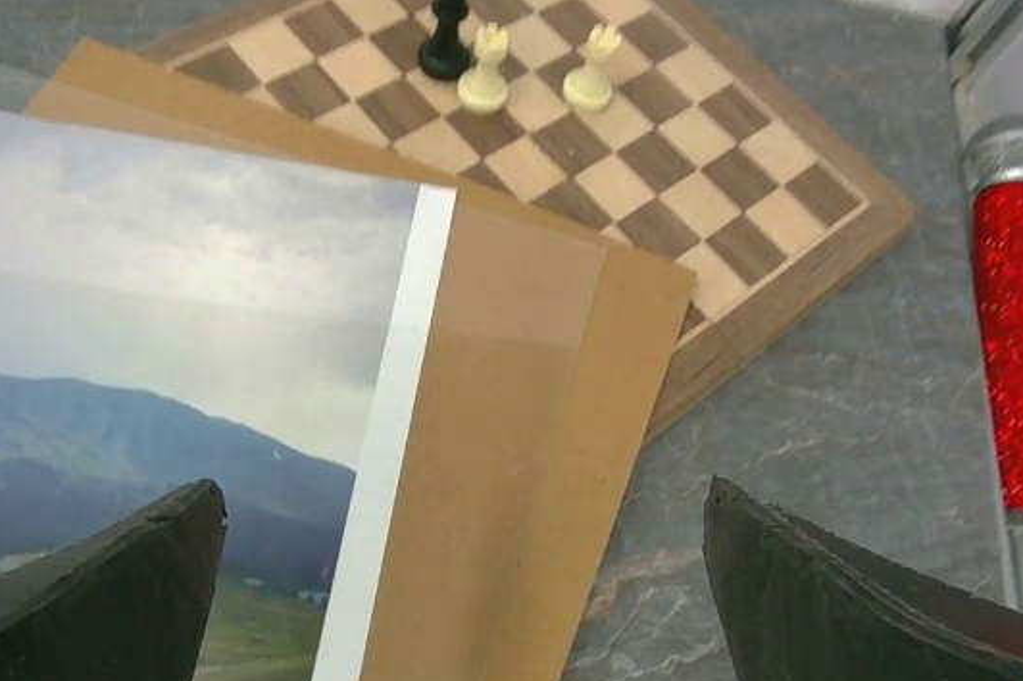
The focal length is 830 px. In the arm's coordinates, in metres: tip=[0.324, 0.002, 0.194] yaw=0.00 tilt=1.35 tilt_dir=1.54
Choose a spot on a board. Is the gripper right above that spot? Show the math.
Board: pixel (706, 172)
Going straight down, the gripper lands at: (401, 651)
Offset right in the image ≈ 0.139 m
Offset up in the image ≈ 0.226 m
Image right, in the arm's axes = (cos(yaw), sin(yaw)) = (cos(0.00), sin(0.00)) = (1.000, 0.000)
Image up, in the arm's axes = (-sin(yaw), cos(yaw)) = (0.000, 1.000)
Move = offset right · image right + offset up · image up = 0.139 · (1.000, 0.000) + 0.226 · (0.000, 1.000) = (0.139, 0.226) m
Target = tip + move = (0.324, 0.002) + (0.139, 0.226) = (0.463, 0.228) m
Distance to move = √(0.139² + 0.226²) = 0.265 m
Lined up (within 0.02 m)? 0.265 ≥ 0.02, so no
